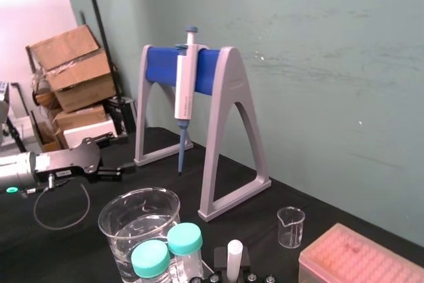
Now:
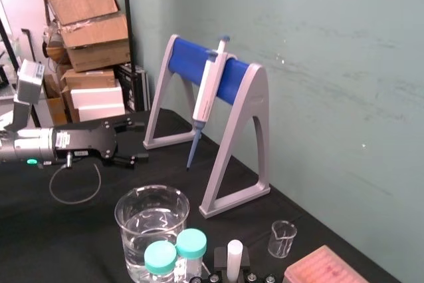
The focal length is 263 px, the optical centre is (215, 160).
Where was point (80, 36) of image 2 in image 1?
[65, 77]
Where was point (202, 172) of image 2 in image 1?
[198, 177]
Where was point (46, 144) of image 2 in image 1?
[24, 169]
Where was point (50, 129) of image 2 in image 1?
[27, 153]
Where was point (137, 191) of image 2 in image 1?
[122, 198]
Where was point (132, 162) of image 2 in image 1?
[118, 173]
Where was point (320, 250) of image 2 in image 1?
[334, 228]
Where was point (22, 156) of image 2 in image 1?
[1, 185]
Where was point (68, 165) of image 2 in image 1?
[50, 186]
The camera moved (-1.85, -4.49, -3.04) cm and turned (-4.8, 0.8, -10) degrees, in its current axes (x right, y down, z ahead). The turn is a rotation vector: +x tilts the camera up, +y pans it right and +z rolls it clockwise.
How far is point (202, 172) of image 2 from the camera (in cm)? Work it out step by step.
In image 1: (198, 177)
Lens distortion: small
With the camera's turn undone = (198, 177) rotated by (4.8, -0.8, 10) degrees = (194, 152)
Parallax in y = 152 − 172 = -20 px
Pixels from centre = 152 − 160 = -8 px
Depth = (focal length × move down − pixels from centre × move ahead) / parallax = (263 × (-4.49) − (-8) × (-3.04)) / (-20) = (-1180.87 − 24.32) / (-20) = -1205.19 / (-20) = 60.3 cm
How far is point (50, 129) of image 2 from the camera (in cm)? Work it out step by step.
In image 1: (27, 153)
Lens distortion: small
With the camera's turn undone = (27, 153) rotated by (4.8, -0.8, 10) degrees = (25, 97)
Parallax in y = 97 − 129 = -32 px
Pixels from centre = 97 − 160 = -63 px
Depth = (focal length × move down − pixels from centre × move ahead) / parallax = (263 × (-4.49) − (-63) × (-3.04)) / (-32) = (-1180.87 − 191.52) / (-32) = -1372.39 / (-32) = 42.9 cm
